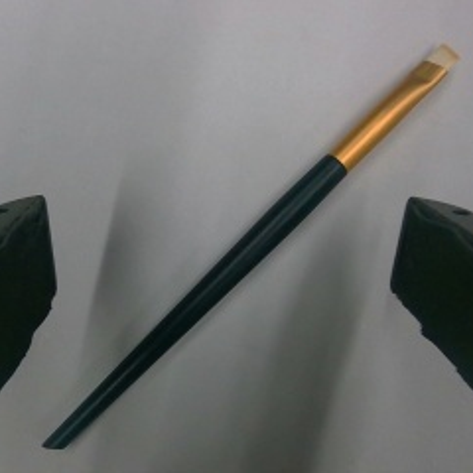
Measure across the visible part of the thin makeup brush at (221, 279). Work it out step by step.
Real span ≈ 15.9 cm
Endpoints: (52, 449), (451, 50)
Span in the image = √((451 − 52)² + (449 − 50)²) = 564 px
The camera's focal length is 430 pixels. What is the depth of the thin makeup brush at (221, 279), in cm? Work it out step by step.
Distance = focal length × real span / span in the image = 430 × 15.9 / 564 = 12.1 cm
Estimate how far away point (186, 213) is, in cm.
12.2
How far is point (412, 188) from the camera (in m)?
0.119
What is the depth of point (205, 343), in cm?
12.3
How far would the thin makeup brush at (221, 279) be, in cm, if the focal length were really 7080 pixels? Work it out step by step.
Distance = focal length × real span / span in the image = 7080 × 15.9 / 564 = 199.6 cm
